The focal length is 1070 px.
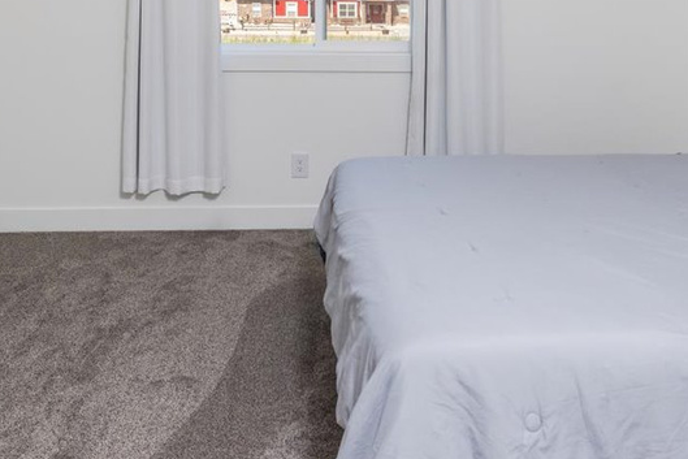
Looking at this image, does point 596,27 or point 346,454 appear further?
point 596,27

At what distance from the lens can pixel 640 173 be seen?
3.13 meters

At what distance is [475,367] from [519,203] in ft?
3.82

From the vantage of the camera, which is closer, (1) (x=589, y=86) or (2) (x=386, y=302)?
(2) (x=386, y=302)

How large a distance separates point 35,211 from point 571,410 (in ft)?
11.9

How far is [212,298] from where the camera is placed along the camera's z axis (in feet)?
12.0

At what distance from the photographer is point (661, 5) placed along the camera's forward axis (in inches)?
187

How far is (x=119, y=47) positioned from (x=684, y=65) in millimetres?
2521

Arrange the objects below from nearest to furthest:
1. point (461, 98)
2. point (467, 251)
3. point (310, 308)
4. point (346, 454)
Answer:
point (346, 454)
point (467, 251)
point (310, 308)
point (461, 98)

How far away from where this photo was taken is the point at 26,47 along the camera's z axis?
182 inches

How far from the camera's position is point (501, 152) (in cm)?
472

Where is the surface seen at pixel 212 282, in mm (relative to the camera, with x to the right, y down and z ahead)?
(-469, 190, 3875)

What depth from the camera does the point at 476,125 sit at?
4.61 metres

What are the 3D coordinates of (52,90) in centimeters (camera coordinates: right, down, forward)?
(-126, -60, 466)

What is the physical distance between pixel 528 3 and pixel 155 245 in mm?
1942

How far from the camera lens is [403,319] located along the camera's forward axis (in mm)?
1670

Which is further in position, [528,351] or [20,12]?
[20,12]

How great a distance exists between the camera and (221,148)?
15.3 feet

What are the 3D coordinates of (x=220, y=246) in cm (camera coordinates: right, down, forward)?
(-51, 7, 445)

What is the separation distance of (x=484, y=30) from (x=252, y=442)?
2.64 m

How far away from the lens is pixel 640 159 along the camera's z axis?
3.43m

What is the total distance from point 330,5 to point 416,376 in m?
3.61

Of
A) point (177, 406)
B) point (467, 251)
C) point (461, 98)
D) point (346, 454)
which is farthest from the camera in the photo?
point (461, 98)
